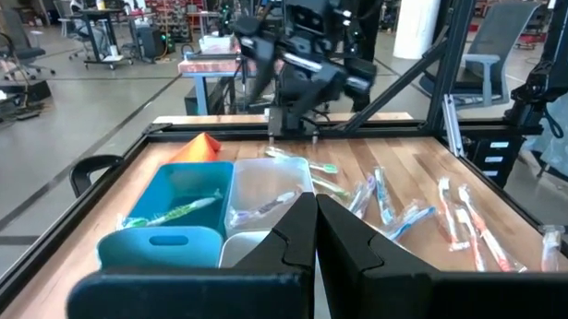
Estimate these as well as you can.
Looking at the surface at (427, 244) and the surface at (6, 21), what sits nearer the lens is the surface at (427, 244).
The difference in camera distance, the surface at (87, 16) minus the surface at (151, 114), is 139 centimetres.
The depth of the surface at (417, 167) is 63 centimetres.
When the surface at (460, 38) and the surface at (96, 22) are compared by distance to the camera, the closer is the surface at (460, 38).
Going straight from the surface at (417, 167) to the surface at (427, 244) covers 24 centimetres.
